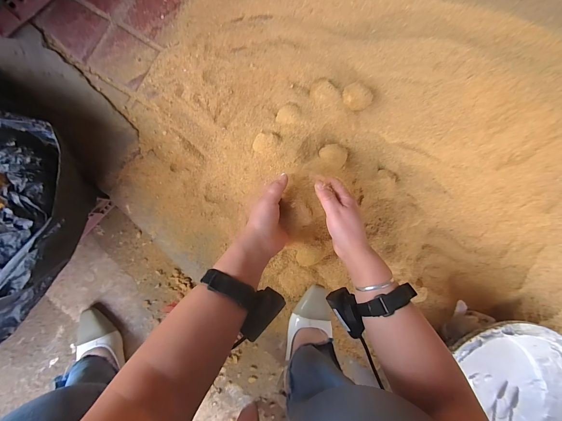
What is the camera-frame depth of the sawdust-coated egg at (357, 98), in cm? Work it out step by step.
Edges: (341, 96), (373, 96)
Physical span across the line of sight ≈ 6.1 cm
Span in pixels = 373 − 341 = 32 px
Focal length ≈ 270 px
Distance from the camera = focal length × physical span / span in pixels = 270 × 6.1 / 32 = 51.5 cm
